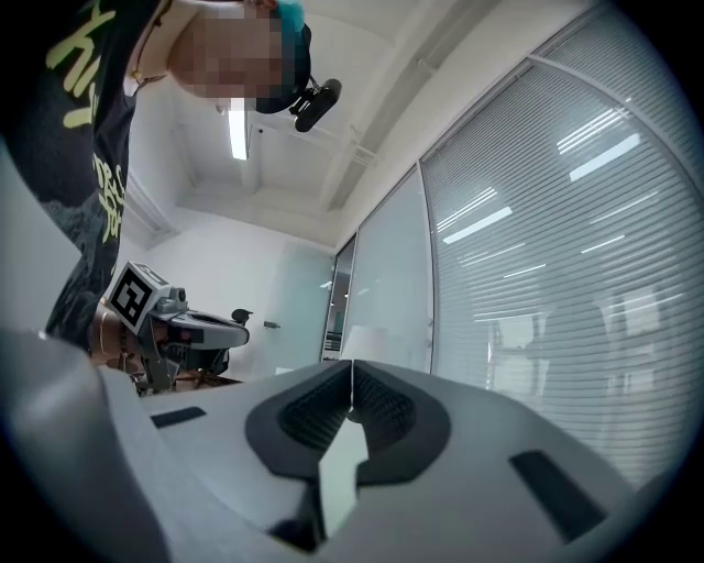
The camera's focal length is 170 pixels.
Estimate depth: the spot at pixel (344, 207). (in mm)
approximately 2351 millimetres

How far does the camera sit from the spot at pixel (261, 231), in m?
approximately 1.992 metres

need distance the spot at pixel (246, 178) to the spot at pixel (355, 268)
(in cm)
approximately 200.6 centimetres

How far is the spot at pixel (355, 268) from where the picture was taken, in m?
approximately 1.463 metres

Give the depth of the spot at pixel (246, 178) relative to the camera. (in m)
approximately 1.840 metres

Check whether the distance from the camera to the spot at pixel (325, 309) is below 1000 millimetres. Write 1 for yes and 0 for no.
0

